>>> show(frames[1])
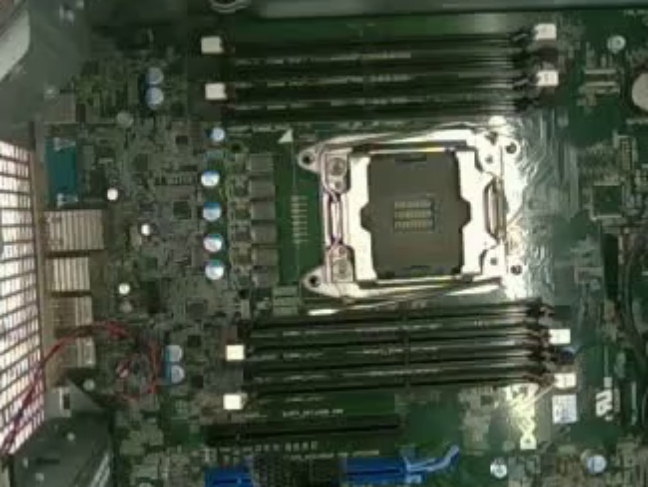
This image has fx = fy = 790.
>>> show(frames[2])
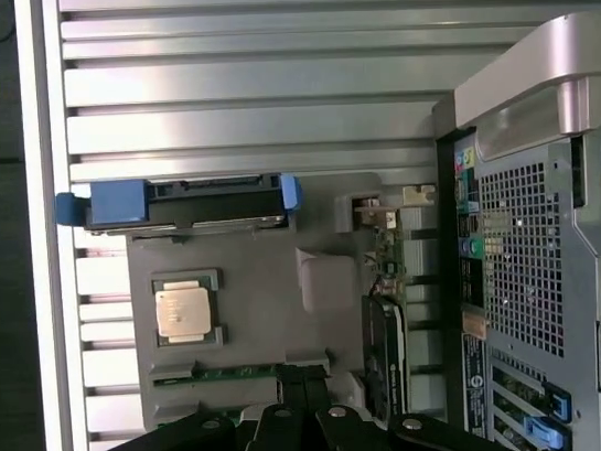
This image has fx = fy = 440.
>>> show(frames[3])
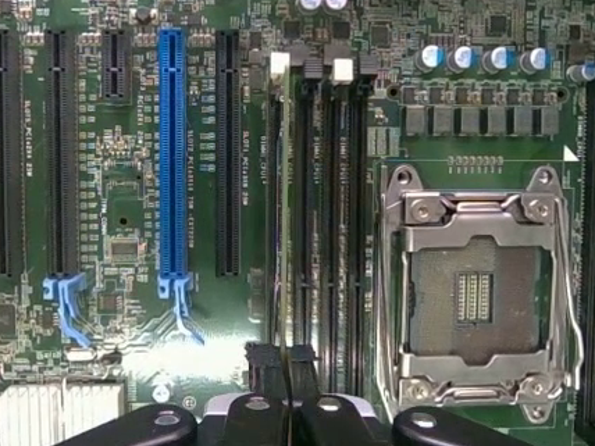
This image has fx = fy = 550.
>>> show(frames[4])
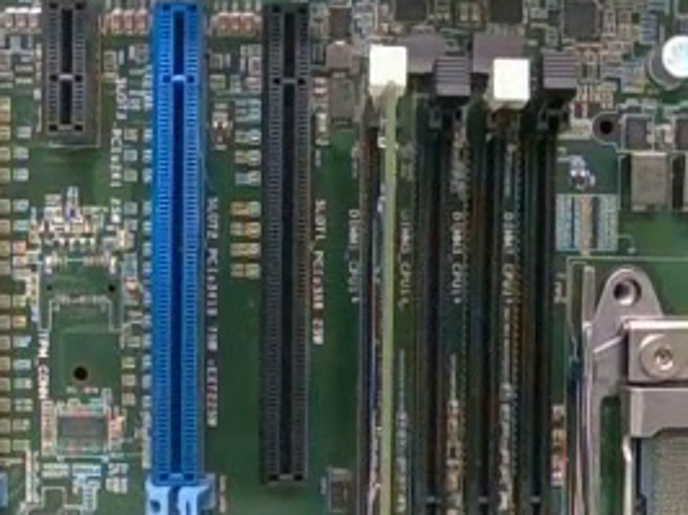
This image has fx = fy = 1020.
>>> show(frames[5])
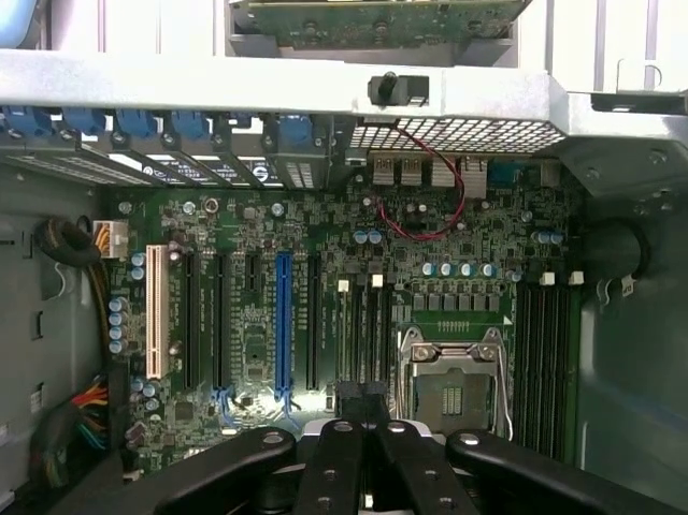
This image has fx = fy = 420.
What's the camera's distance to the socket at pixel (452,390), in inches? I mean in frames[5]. 11.5
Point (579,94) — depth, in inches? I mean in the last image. 6.1
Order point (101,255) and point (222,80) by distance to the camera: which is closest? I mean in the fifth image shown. point (222,80)
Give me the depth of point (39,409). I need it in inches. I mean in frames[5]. 8.9
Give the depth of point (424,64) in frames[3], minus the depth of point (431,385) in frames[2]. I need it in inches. -6.8
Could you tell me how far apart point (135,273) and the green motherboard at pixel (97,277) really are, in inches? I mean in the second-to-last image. 0.3
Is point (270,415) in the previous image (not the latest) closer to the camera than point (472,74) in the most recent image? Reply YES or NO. NO
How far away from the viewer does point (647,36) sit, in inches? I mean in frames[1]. 14.8
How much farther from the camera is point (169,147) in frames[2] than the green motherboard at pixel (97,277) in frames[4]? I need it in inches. 6.7
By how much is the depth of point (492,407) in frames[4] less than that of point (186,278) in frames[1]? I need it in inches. 6.1
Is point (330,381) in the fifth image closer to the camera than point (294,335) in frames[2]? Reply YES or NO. YES
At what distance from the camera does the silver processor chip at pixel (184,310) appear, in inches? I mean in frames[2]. 13.6
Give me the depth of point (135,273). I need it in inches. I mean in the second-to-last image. 7.9
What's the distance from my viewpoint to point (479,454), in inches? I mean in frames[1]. 14.6
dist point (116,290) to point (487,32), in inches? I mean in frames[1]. 8.0
